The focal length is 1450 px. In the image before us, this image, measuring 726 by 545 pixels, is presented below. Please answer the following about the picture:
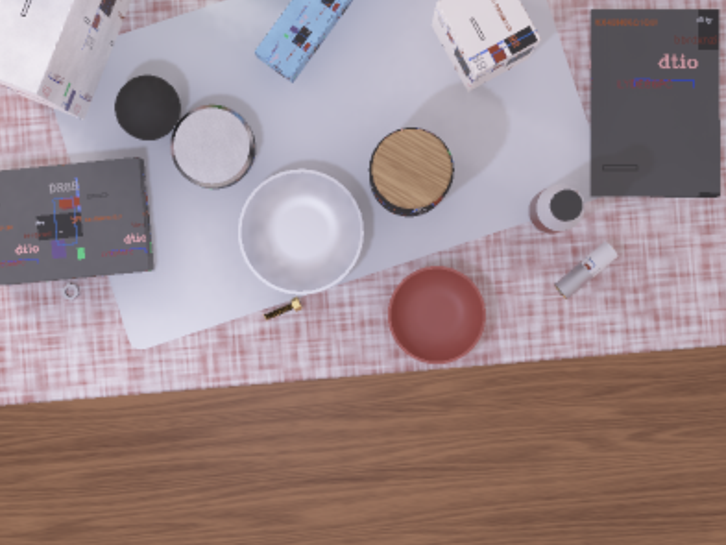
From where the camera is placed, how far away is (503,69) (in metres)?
1.473

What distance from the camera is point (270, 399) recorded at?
2.460 metres

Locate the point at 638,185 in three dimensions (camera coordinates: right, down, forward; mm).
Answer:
(286, -90, 1497)

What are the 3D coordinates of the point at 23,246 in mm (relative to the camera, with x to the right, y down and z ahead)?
(-345, -26, 1479)

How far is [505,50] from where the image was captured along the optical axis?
4.523ft

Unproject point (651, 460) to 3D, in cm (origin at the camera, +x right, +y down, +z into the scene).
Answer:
(48.8, 31.9, 245.4)

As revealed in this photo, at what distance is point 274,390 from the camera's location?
2460 mm

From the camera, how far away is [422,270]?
1479 millimetres

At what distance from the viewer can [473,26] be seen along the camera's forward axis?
1.379 metres

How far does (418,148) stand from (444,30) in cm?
13.6

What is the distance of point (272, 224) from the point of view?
4.945 ft

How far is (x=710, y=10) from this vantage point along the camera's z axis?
1497mm

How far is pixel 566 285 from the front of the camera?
1488 millimetres
